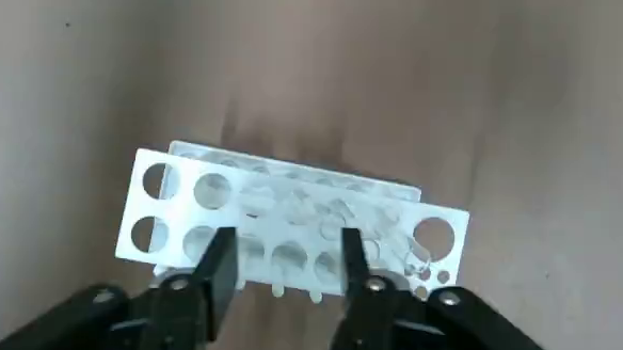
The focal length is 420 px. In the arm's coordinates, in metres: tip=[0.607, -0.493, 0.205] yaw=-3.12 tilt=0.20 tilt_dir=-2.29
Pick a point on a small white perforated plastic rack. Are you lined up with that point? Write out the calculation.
Small white perforated plastic rack: pixel (289, 217)
Going straight down, the gripper lands at: (279, 196)
Offset right in the image ≈ 0.007 m
Offset up in the image ≈ -0.013 m
Image right, in the arm's axes = (cos(yaw), sin(yaw)) = (cos(-3.12), sin(-3.12)) = (-1.000, -0.022)
Image up, in the arm's axes = (-sin(yaw), cos(yaw)) = (0.022, -1.000)
Move = offset right * image right + offset up * image up = 0.007 * (-1.000, -0.022) + (-0.013) * (0.022, -1.000) = (-0.007, 0.013) m
Target = tip + move = (0.607, -0.493) + (-0.007, 0.013) = (0.600, -0.480) m
Length of the move = sqrt((-0.007)^2 + 0.013^2) = 0.015 m
Lined up (within 0.02 m)? 0.015 < 0.02, so yes
